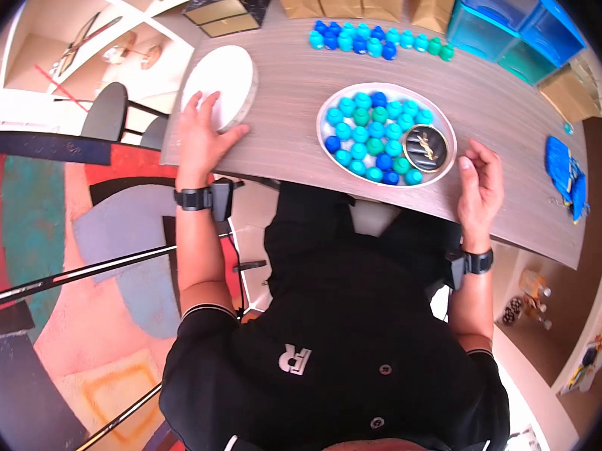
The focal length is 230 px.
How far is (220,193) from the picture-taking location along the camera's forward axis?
344 millimetres

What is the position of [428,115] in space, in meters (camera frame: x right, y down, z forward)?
(0.189, -0.165, 0.278)

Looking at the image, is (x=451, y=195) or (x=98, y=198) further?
(x=98, y=198)

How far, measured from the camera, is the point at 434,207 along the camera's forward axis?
328 millimetres

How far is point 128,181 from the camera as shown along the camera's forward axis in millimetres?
566

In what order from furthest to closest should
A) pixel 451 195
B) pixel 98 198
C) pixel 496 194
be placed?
pixel 98 198, pixel 451 195, pixel 496 194

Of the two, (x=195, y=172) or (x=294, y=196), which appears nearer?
(x=195, y=172)

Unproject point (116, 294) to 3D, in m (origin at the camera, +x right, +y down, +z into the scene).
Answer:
(-0.479, 0.175, 0.442)

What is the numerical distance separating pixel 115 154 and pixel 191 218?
1.677 ft

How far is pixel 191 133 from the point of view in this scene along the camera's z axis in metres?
0.321

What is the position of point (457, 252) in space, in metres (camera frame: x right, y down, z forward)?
(0.232, 0.037, 0.285)

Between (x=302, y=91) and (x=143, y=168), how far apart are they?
60.3cm

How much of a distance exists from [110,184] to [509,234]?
0.986 meters

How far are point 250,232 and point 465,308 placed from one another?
3.219 ft

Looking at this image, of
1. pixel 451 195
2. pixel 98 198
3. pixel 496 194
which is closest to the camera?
pixel 496 194

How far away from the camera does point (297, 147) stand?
1.201ft

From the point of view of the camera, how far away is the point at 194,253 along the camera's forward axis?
1.159 feet

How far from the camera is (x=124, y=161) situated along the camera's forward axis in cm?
57.1

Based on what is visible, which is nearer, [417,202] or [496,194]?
[496,194]

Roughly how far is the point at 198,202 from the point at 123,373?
1.726 feet

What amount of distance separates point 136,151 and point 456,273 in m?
0.941

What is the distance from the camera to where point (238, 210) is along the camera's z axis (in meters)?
1.126

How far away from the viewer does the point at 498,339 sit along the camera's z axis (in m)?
0.609
